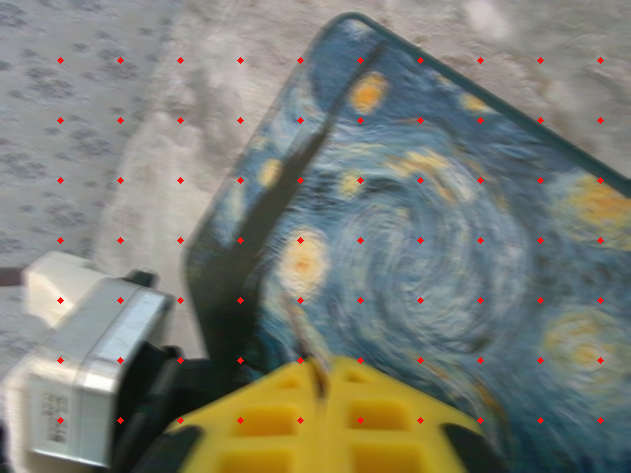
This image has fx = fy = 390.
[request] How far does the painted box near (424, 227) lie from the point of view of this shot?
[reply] Close to 3.7 inches.
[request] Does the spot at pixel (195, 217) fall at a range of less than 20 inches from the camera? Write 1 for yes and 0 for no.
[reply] 1
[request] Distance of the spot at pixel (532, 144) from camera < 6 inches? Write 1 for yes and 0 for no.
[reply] 1
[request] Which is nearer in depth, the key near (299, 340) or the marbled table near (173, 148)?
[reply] The key, I think.
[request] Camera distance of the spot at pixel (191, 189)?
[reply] Somewhere near 13.9 inches.
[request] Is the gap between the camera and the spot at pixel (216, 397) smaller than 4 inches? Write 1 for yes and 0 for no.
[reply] 0
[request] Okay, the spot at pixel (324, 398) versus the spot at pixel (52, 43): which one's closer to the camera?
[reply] That's the spot at pixel (324, 398).
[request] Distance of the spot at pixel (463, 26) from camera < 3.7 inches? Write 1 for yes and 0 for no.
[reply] 0
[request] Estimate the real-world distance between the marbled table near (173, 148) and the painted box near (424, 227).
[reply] They're about 14.5 inches apart.
